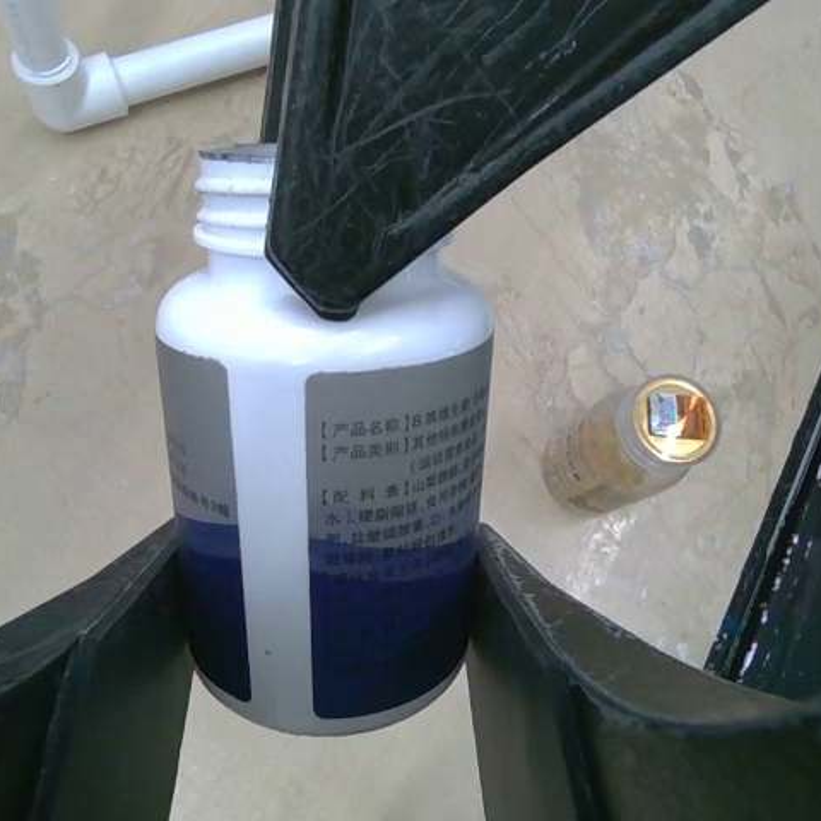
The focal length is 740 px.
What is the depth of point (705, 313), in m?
0.431
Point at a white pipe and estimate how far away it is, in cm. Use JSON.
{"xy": [86, 89], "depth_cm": 39.5}
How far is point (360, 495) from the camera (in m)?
0.099
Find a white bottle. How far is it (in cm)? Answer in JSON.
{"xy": [322, 411], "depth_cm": 9.4}
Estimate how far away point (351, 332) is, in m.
0.093
